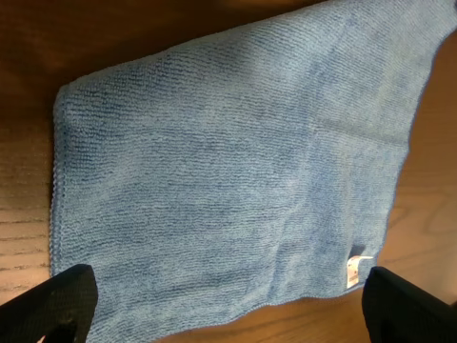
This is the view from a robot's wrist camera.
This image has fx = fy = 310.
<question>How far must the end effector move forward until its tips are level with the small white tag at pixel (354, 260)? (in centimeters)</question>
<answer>I'd say 15.9 centimeters.</answer>
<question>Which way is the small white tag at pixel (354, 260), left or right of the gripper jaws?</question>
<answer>I'd say right.</answer>
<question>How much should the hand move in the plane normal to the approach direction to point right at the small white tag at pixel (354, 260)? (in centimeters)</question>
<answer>Move 12.3 centimeters to the right and 13.5 centimeters down.</answer>
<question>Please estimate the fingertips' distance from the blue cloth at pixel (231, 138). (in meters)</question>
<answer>About 0.105 meters.</answer>
